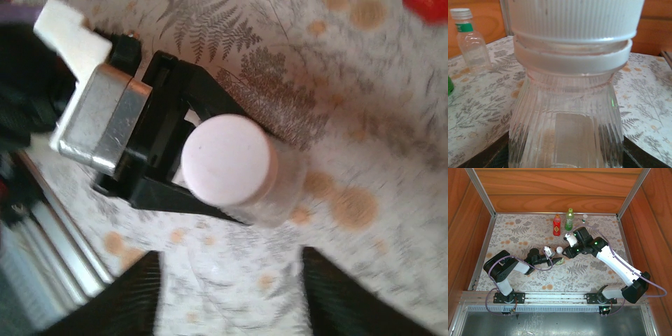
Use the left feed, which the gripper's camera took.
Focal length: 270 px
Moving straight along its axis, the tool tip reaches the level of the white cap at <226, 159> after 3.1 cm.
